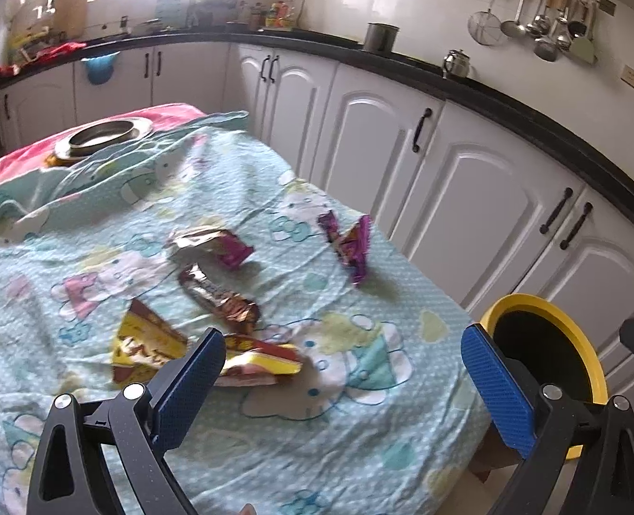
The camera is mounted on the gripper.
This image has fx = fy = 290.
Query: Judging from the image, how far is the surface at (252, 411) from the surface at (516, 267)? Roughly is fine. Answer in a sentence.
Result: The Euclidean distance from the surface at (252, 411) to the surface at (516, 267) measures 69 cm.
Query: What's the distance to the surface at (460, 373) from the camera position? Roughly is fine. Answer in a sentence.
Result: By my estimate, the surface at (460, 373) is 20 cm from the camera.
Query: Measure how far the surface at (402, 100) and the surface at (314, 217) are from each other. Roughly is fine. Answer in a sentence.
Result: In the real scene, the surface at (402, 100) and the surface at (314, 217) are separated by 57 cm, point to point.
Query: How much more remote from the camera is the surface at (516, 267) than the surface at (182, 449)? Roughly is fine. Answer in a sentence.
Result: The extra depth of the surface at (516, 267) over the surface at (182, 449) is 46 cm.
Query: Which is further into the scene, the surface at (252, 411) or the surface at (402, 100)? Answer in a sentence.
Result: Looking at the surface at (252, 411) and the surface at (402, 100), the one further back is the surface at (402, 100).
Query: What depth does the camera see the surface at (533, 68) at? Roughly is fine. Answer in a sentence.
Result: The depth of the surface at (533, 68) is 70 cm.
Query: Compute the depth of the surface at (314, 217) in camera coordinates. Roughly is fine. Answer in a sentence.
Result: From where the picture was taken, the surface at (314, 217) is about 32 cm away.
